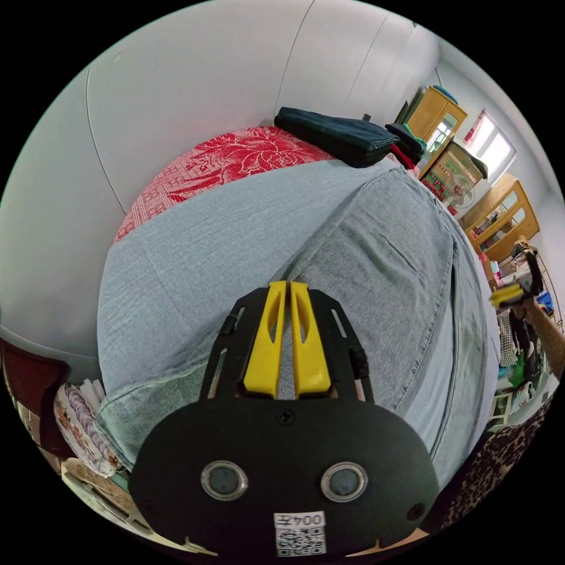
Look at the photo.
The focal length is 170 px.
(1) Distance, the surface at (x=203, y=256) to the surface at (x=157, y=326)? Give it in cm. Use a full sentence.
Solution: Measured in 3D, the distance from the surface at (x=203, y=256) to the surface at (x=157, y=326) is 9.3 cm.
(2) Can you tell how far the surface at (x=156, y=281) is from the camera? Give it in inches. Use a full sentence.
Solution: In camera coordinates, the surface at (x=156, y=281) has a depth of 6.0 in.
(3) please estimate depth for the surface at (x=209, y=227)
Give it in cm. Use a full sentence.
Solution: The range from the camera to the surface at (x=209, y=227) is 19.6 cm.
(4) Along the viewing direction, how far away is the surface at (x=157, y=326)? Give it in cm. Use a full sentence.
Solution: The surface at (x=157, y=326) lies at roughly 13.7 cm from the camera.
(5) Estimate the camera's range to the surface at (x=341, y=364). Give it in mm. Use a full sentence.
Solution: From the viewpoint of this photo, the surface at (x=341, y=364) is 68 mm away.
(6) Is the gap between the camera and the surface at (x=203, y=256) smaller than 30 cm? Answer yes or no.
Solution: Yes
